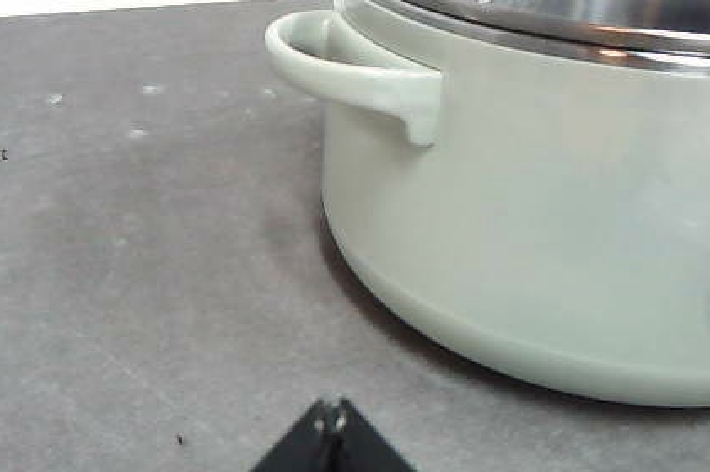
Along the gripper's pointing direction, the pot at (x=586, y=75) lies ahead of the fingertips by 9 cm.
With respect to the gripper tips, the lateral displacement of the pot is 7 cm to the right.
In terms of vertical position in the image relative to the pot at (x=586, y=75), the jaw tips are further down.
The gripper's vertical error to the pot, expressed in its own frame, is 5 cm up.
